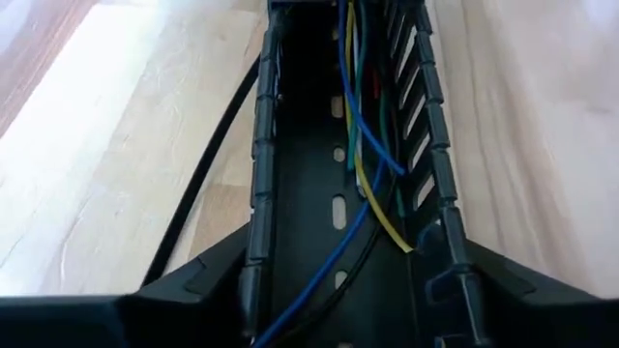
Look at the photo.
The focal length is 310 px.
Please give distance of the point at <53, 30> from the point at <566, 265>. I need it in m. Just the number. 0.262
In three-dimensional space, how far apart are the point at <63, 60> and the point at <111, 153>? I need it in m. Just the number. 0.066
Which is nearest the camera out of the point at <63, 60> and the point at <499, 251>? point at <499, 251>
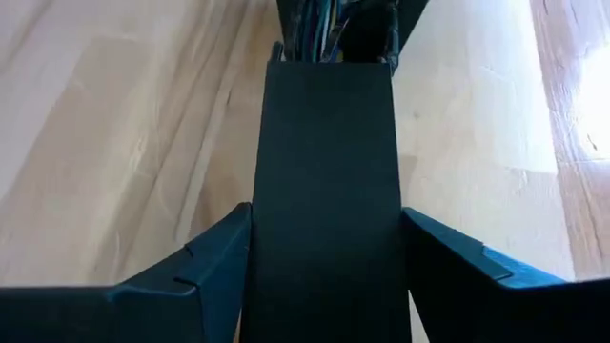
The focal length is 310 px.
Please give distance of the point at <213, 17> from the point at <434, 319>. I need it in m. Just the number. 0.210
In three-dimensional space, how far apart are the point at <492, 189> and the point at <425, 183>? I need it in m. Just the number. 0.036
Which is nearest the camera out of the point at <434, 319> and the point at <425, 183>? point at <434, 319>
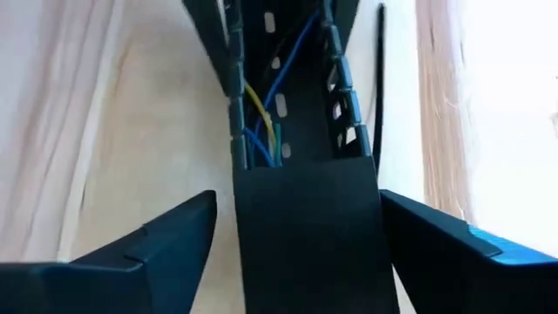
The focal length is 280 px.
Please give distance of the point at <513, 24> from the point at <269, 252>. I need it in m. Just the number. 0.214
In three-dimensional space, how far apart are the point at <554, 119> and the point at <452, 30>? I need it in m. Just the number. 0.082
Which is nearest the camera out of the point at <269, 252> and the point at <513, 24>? point at <269, 252>
